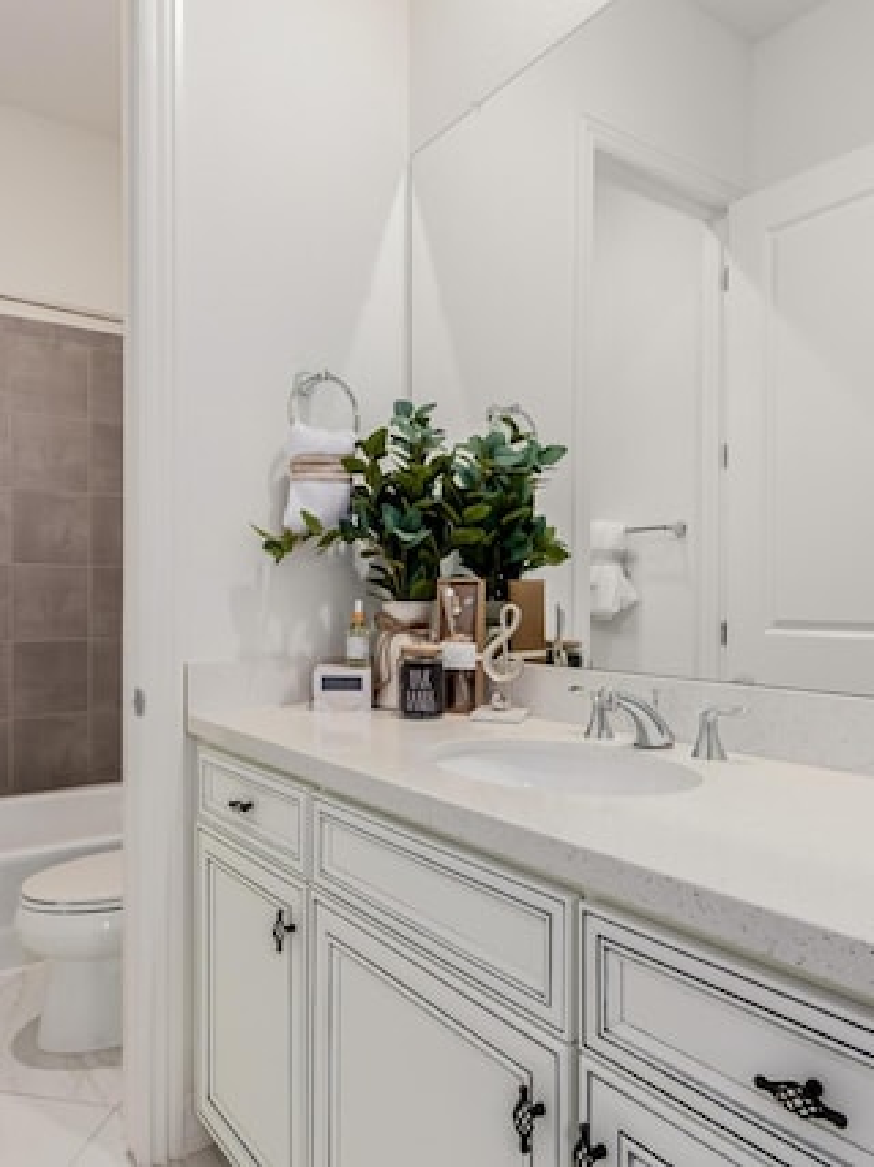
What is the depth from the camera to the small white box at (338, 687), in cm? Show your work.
Edges: (311, 688), (373, 688)
Real size across the view ≈ 12.1 cm
Size in the image = 373 - 311 = 62 px
Focal length ≈ 830 px
Depth = focal length * real size / size in the image = 830 * 12.1 / 62 = 162.0 cm
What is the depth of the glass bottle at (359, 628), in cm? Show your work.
Edges: (358, 598), (358, 666)
Real size across the view ≈ 13.8 cm
Size in the image = 666 - 598 = 68 px
Depth = focal length * real size / size in the image = 830 * 13.8 / 68 = 168.4 cm
